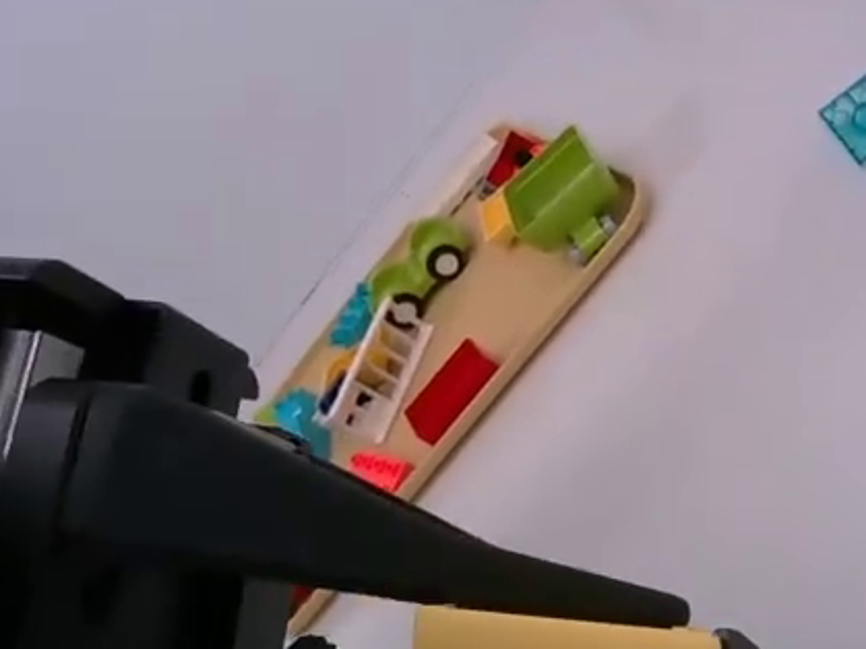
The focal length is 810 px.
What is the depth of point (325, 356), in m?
0.713
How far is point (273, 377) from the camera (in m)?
0.776
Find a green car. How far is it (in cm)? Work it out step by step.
Pixel: (439, 242)
Edge pixels: (392, 299), (459, 225)
Size in pixels = √((459 - 392)² + (299 - 225)²) = 100 px
Physical size ≈ 7.6 cm
Distance from the camera = focal length · physical size / size in pixels = 810 · 7.6 / 100 = 61.6 cm
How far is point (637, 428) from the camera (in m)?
0.399
